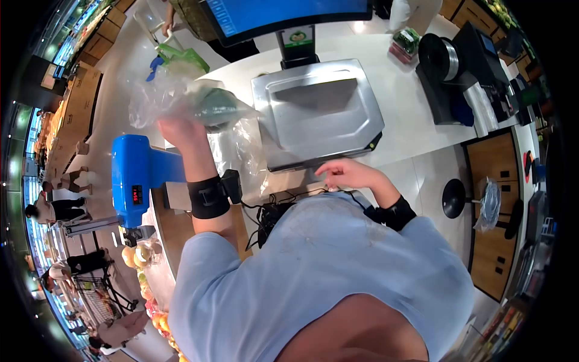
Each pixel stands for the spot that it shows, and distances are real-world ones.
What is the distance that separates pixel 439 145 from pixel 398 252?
0.64 metres

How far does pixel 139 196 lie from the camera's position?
0.39 metres

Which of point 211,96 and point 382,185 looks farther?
point 382,185

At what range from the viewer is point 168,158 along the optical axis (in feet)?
1.61

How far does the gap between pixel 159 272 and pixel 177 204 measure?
32.7 centimetres

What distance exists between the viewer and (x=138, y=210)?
0.39m

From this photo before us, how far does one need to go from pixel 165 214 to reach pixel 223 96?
0.57 m

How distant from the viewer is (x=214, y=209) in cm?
35.7

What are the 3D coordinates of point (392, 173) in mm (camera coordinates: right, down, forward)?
(891, -33, 1260)

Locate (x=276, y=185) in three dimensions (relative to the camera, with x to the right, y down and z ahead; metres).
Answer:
(-0.008, 0.028, 0.636)

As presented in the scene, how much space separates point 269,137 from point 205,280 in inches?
15.34

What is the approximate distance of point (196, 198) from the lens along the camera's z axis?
13.66 inches

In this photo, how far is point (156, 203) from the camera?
0.62m

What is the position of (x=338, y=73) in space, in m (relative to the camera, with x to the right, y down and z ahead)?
(0.178, -0.311, 0.477)

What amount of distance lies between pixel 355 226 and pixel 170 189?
703 millimetres

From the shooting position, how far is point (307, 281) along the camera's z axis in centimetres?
19.9

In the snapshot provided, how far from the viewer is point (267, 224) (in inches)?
21.39

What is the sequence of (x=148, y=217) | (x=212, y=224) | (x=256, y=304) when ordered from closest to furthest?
(x=256, y=304) → (x=212, y=224) → (x=148, y=217)

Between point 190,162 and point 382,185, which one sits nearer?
point 190,162

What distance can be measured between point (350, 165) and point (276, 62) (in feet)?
1.59

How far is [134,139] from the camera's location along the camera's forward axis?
0.36 m

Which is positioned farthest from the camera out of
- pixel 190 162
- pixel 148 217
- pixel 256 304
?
pixel 148 217

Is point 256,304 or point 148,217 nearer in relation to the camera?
point 256,304
